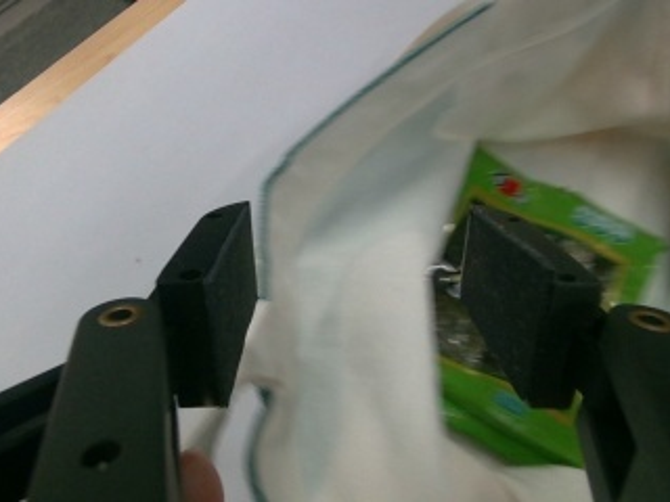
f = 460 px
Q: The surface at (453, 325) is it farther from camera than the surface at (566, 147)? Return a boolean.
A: false
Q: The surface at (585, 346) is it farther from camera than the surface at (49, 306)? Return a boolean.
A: false
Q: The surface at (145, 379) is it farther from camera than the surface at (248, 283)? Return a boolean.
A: false
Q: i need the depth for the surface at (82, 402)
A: 2.2 inches
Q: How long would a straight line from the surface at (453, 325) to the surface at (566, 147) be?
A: 5.9 inches
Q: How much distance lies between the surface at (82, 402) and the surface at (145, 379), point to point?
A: 0.3 inches
